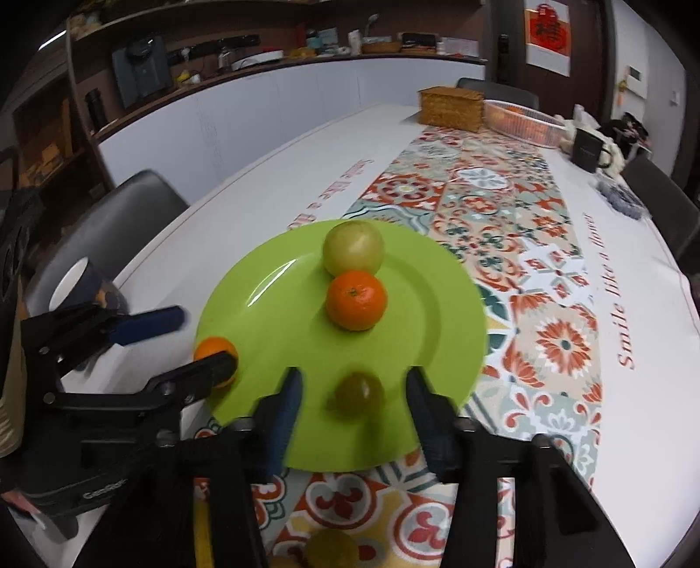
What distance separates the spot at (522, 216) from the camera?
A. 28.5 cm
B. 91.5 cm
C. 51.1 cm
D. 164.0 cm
A.

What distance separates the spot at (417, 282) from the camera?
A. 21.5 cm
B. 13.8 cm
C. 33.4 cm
A.

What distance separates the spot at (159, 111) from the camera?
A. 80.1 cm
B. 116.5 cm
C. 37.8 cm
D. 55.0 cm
D.

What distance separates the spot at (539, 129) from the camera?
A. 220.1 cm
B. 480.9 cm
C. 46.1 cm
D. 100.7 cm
C.

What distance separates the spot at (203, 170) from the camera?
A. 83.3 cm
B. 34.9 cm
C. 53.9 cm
A.

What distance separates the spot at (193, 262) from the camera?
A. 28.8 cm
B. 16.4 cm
A.

